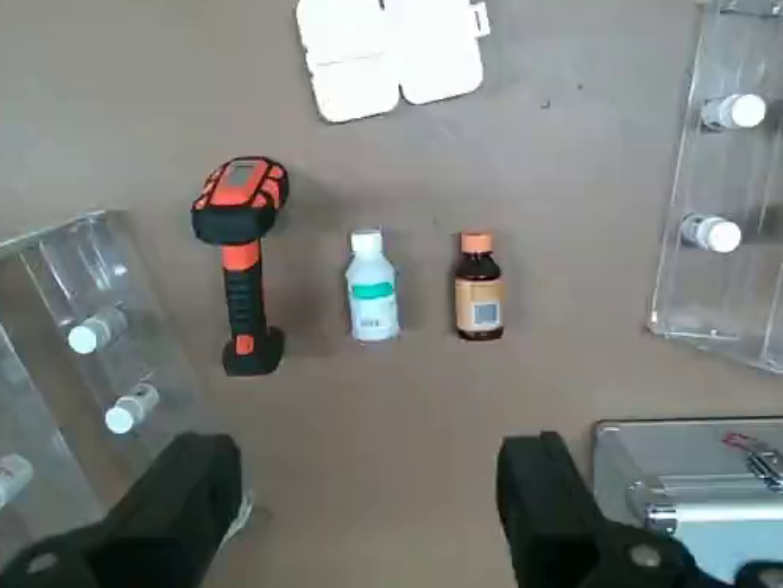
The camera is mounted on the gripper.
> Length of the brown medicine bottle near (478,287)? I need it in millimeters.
100
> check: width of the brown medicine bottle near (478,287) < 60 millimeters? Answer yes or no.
Yes.
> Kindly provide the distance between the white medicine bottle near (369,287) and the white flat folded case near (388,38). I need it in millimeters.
224
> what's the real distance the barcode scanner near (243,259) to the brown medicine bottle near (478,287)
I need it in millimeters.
210
